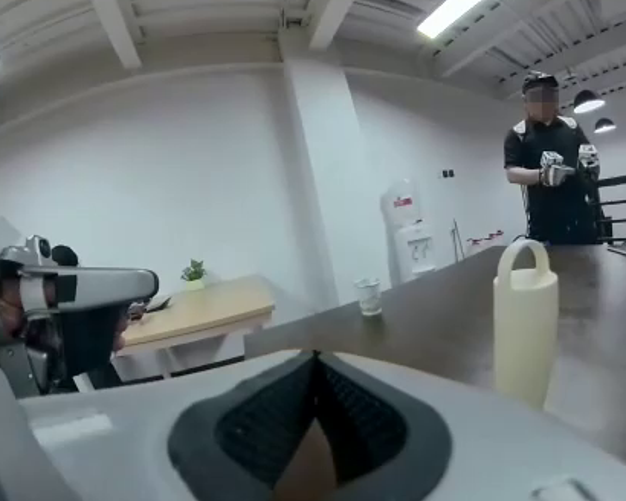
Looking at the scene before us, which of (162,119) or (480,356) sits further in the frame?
(162,119)

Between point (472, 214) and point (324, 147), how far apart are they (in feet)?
6.341

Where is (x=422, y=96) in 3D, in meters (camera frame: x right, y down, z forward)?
(1.193, -1.672, 2.076)

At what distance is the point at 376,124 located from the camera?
1.920 metres

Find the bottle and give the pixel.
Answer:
[525, 321]

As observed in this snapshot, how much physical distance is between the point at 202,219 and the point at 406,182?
1.619m

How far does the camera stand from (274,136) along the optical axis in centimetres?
164.4

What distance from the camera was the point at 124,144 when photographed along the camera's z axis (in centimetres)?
130.0

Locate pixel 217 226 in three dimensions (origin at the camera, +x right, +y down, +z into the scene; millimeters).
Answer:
(-679, -166, 1558)

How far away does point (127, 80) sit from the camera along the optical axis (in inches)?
46.79

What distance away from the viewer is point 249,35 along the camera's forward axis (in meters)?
1.451

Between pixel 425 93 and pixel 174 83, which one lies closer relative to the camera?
pixel 174 83

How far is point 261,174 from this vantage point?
1.634 meters

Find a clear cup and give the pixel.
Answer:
(370, 297)

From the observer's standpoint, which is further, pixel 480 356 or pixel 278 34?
pixel 278 34

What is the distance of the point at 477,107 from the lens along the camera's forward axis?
2354mm

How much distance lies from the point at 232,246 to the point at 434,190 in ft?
6.513

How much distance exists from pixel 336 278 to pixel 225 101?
158.6cm

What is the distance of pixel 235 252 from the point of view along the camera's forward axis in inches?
63.27
